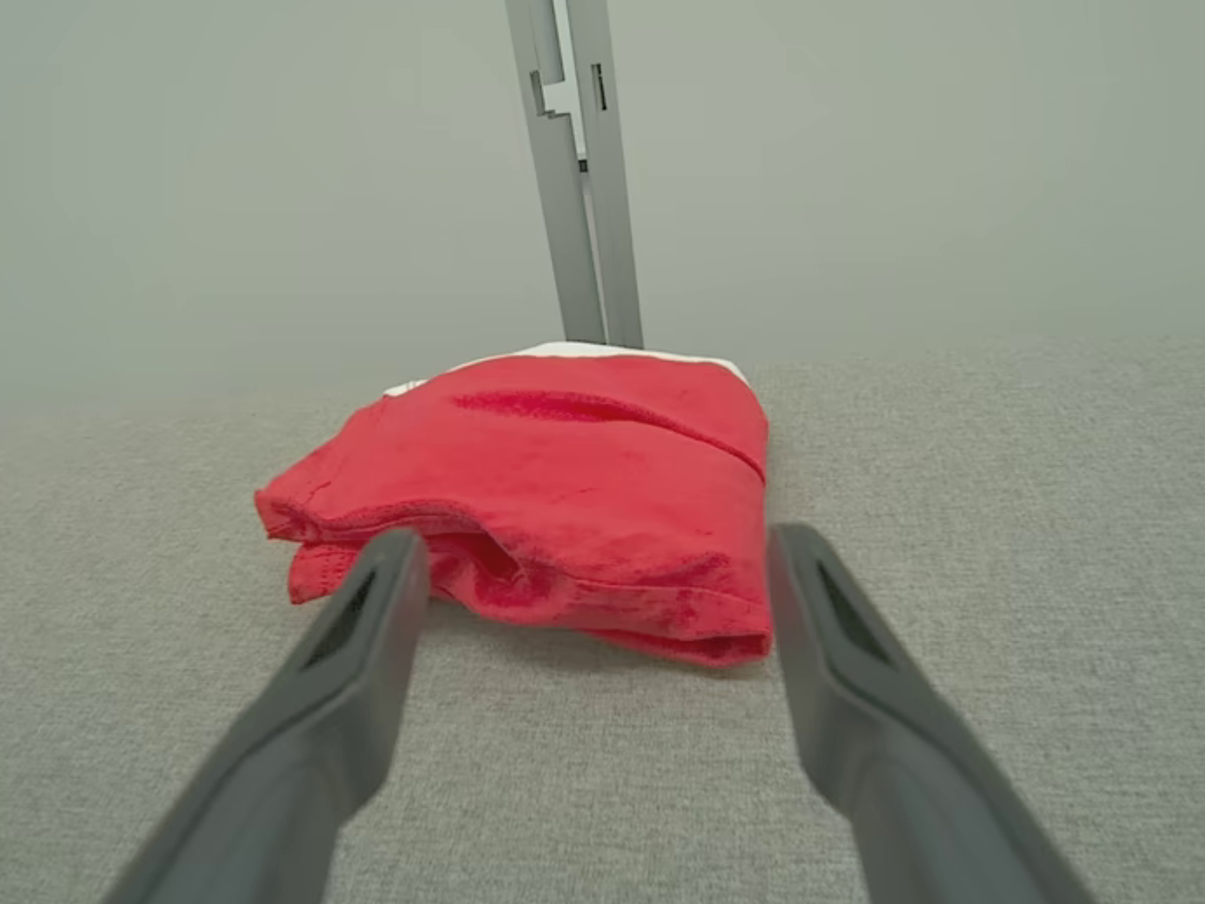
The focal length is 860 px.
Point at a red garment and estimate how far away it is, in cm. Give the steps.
Position in the image: (568, 467)
Opposite edges: (295, 466), (764, 519)
Size in the image = sqrt((764 - 295)**2 + (519 - 466)**2) = 472 px
Actual size ~ 16.2 cm
Distance = focal length * actual size / size in the image = 860 * 16.2 / 472 = 29.5 cm
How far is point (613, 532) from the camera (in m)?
0.258
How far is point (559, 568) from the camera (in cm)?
25.3
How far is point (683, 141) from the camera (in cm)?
70.5
